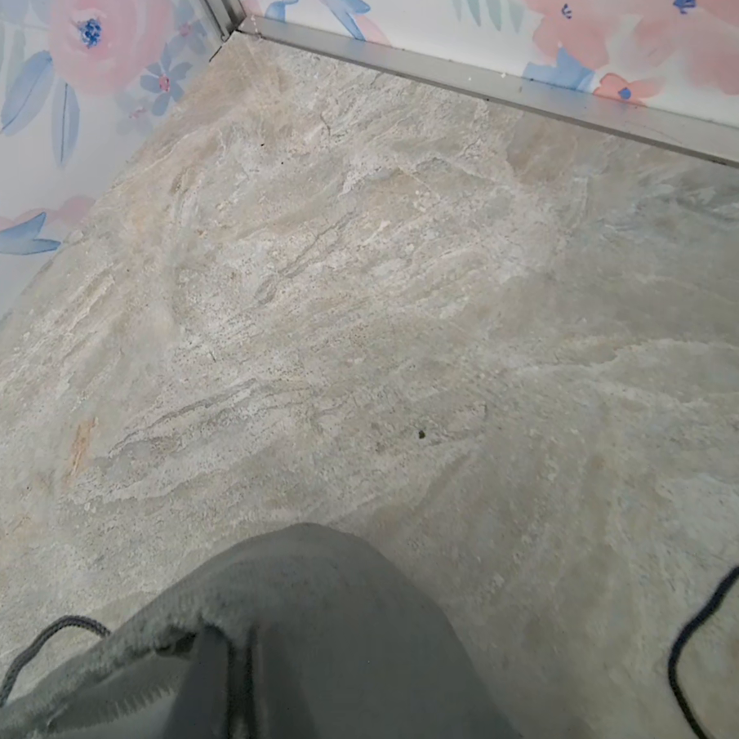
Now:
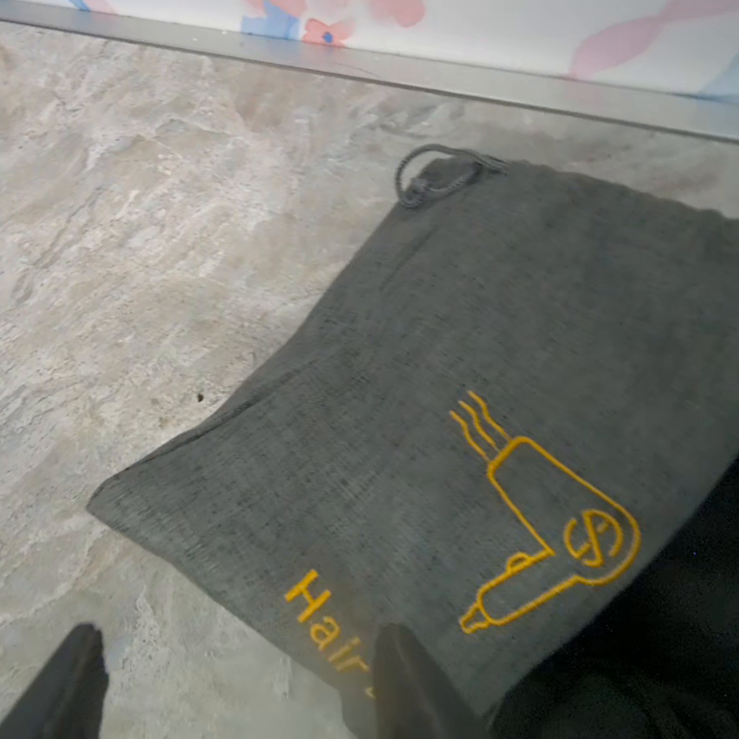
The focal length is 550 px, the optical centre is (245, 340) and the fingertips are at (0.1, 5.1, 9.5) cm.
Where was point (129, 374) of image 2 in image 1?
[354, 393]
